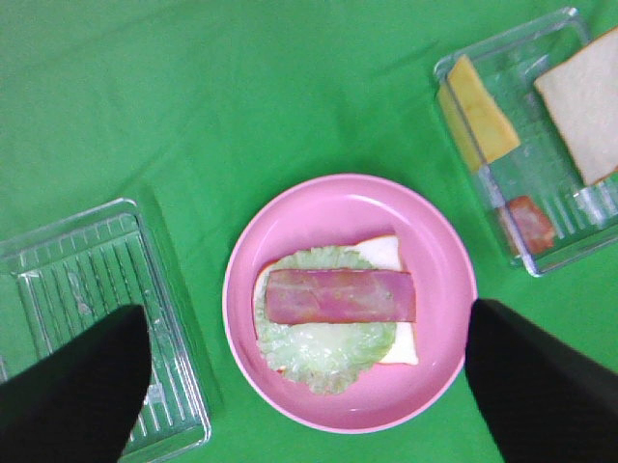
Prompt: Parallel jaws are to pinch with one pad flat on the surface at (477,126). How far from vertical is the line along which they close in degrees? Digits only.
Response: 85

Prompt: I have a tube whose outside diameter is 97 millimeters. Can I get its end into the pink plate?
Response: yes

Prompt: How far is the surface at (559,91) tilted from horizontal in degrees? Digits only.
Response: 76

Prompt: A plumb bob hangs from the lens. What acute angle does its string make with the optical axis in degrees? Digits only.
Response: 6

